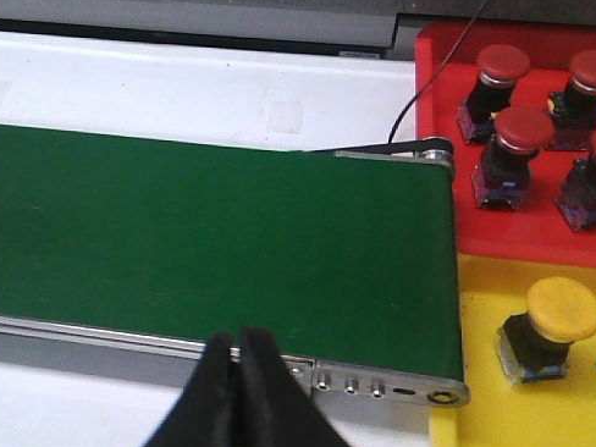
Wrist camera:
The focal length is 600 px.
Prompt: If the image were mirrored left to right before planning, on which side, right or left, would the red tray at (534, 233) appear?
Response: Left

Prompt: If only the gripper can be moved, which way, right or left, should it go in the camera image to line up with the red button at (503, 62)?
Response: Right

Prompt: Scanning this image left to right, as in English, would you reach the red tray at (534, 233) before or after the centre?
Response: After

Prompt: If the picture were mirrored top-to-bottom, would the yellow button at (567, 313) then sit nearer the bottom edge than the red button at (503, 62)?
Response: No

